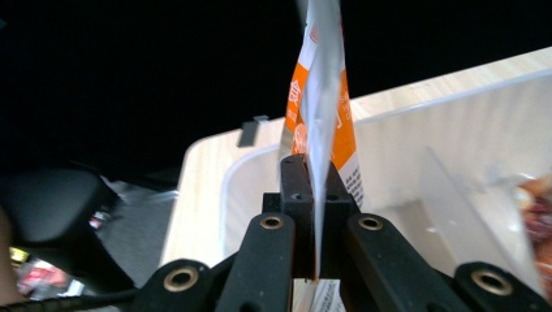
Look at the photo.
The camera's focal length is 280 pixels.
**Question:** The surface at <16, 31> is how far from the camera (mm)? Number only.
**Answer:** 745

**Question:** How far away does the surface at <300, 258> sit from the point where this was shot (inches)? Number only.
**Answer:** 3.1

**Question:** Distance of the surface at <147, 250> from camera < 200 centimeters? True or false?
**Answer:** true

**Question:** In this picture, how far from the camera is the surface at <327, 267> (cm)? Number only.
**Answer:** 7.7

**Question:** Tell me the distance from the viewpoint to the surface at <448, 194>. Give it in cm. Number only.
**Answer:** 20.2

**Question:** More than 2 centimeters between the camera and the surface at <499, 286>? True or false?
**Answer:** true

